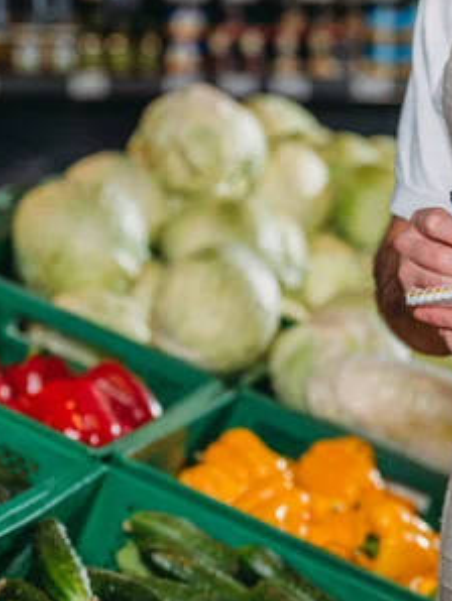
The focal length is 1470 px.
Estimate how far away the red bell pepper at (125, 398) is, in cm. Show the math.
Edges: (102, 361), (147, 423)
Actual size ≈ 15.0 cm
Apparent size = √((147 − 102)² + (423 − 361)²) = 77 px
Distance = focal length × actual size / apparent size = 1470 × 15.0 / 77 = 286.4 cm
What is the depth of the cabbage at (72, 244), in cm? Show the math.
Edges: (11, 237), (149, 237)
Actual size ≈ 32.2 cm
Apparent size = 149 − 11 = 138 px
Distance = focal length × actual size / apparent size = 1470 × 32.2 / 138 = 343.0 cm
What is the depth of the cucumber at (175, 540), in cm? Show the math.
Edges: (123, 522), (237, 560)
Actual size ≈ 19.3 cm
Apparent size = √((237 − 123)² + (560 − 522)²) = 120 px
Distance = focal length × actual size / apparent size = 1470 × 19.3 / 120 = 236.4 cm
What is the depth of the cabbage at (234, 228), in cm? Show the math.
Edges: (166, 223), (309, 261)
Actual size ≈ 35.9 cm
Apparent size = √((309 − 166)² + (261 − 223)²) = 148 px
Distance = focal length × actual size / apparent size = 1470 × 35.9 / 148 = 356.6 cm
